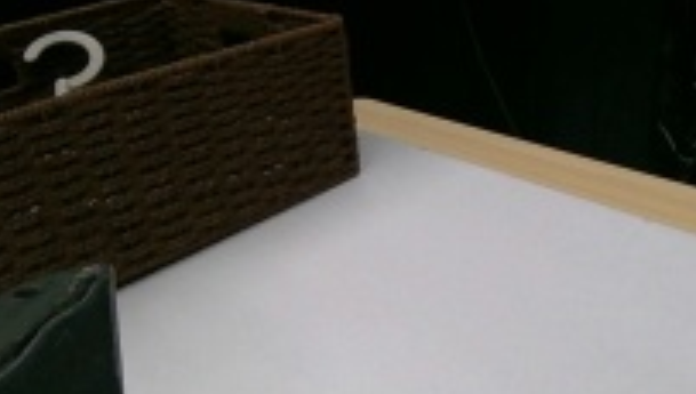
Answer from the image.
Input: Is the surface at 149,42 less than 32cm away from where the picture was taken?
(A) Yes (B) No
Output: (B)
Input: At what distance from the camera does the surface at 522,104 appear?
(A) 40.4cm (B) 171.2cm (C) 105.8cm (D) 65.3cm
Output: (B)
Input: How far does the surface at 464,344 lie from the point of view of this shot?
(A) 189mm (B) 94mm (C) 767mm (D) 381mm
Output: (D)
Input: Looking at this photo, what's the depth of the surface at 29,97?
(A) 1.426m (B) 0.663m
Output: (B)
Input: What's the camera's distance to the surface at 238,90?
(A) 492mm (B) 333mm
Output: (A)
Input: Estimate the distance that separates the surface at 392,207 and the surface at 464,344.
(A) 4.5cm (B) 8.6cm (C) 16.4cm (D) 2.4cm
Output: (C)
